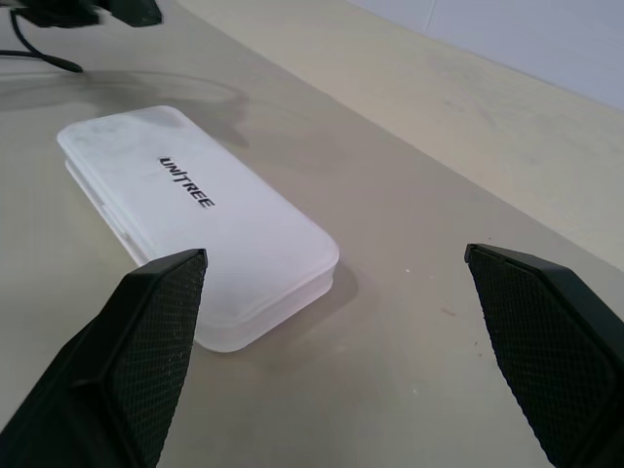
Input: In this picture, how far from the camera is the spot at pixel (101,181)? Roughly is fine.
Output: 22 cm
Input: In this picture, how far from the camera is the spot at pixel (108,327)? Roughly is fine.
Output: 6 cm
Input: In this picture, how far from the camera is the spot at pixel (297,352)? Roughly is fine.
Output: 19 cm
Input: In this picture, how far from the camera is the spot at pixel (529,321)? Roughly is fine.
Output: 7 cm
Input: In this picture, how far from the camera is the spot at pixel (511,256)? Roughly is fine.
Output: 8 cm
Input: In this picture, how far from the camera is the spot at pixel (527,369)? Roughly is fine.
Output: 7 cm
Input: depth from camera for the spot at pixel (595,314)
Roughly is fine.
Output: 6 cm
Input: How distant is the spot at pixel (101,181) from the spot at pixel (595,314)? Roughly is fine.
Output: 23 cm
